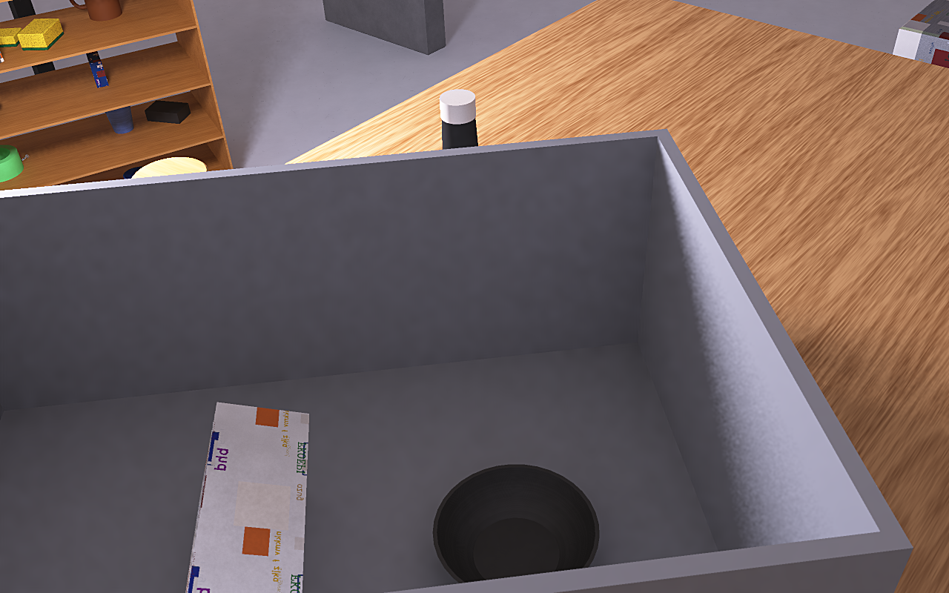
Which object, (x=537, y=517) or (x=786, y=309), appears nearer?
(x=537, y=517)

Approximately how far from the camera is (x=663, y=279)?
2.420 feet

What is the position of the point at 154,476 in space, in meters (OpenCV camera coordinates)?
(-0.263, 0.148, 0.744)

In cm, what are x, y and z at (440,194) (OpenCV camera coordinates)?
(-2.7, -8.1, 72.2)

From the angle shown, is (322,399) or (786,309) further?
(786,309)

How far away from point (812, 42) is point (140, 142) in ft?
5.69

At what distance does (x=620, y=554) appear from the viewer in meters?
0.67

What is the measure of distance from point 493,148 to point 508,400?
22.6 centimetres

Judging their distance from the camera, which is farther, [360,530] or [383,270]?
[383,270]

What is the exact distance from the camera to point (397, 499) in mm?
714

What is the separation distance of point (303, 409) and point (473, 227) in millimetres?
222

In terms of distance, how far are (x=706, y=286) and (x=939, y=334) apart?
1.141ft

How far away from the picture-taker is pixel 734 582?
410 millimetres

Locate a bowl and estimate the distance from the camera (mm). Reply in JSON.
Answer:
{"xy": [514, 525], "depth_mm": 686}

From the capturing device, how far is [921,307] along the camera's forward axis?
0.87 m

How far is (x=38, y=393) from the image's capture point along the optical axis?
80.3 centimetres

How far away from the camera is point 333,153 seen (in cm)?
115.4

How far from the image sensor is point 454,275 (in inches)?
30.46
